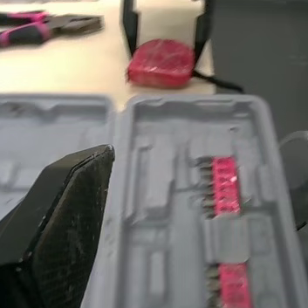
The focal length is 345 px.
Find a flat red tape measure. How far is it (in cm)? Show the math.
Location: (163, 63)
Edge pixels: (129, 63), (195, 63)
Span in pixels = 195 - 129 = 66 px
Physical span ~ 6.0 cm
Depth = focal length * physical span / span in pixels = 345 * 6.0 / 66 = 31.4 cm
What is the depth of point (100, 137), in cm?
26.1
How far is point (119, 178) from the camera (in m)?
0.240
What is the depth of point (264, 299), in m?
0.211
